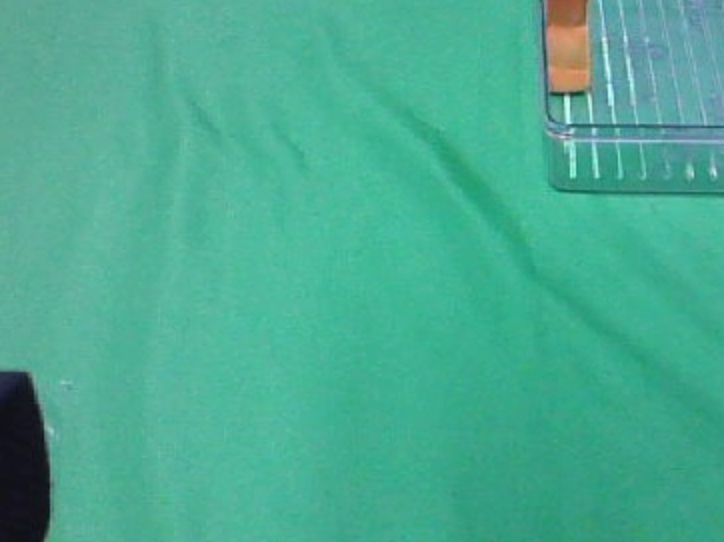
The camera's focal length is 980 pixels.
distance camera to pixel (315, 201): 455 mm
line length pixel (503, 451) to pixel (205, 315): 136 mm
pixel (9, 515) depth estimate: 117 mm
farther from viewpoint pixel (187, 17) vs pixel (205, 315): Pixel (187, 17)
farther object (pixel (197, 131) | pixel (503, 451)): Pixel (197, 131)
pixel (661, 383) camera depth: 392 mm
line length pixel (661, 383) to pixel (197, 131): 247 mm
